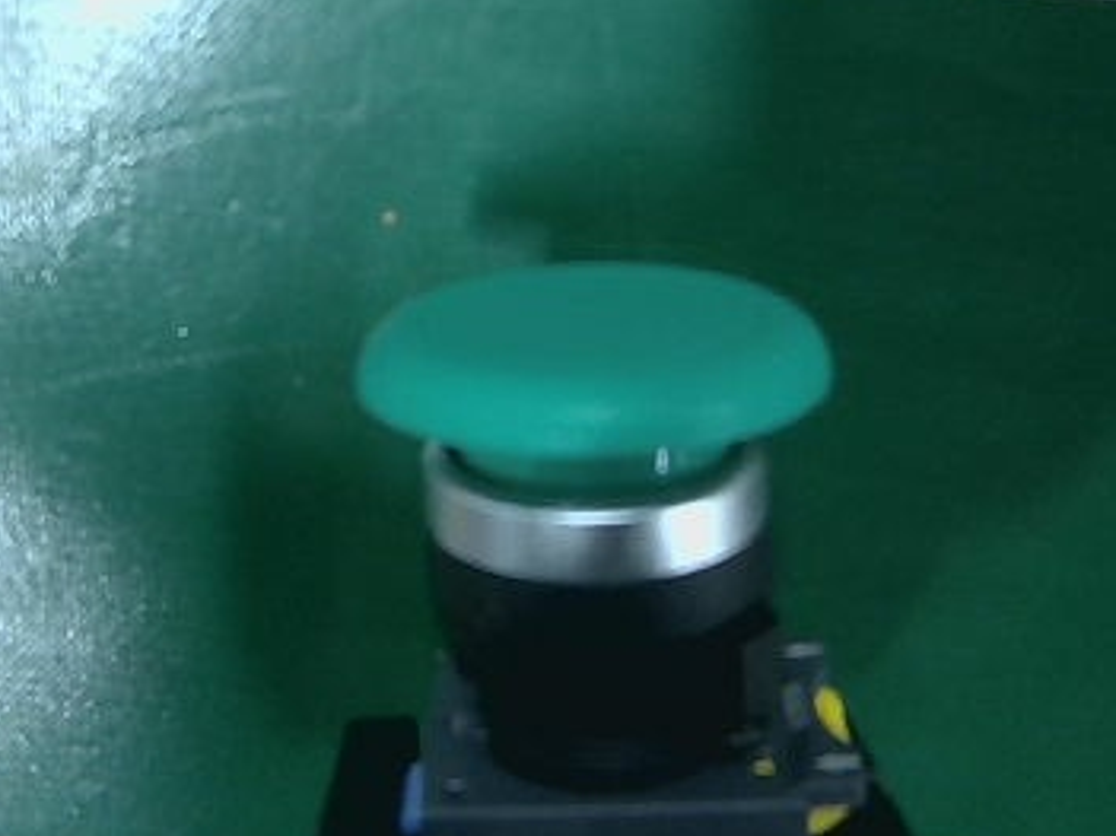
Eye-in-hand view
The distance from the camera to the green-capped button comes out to 13cm.
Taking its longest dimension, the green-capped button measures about 4cm.
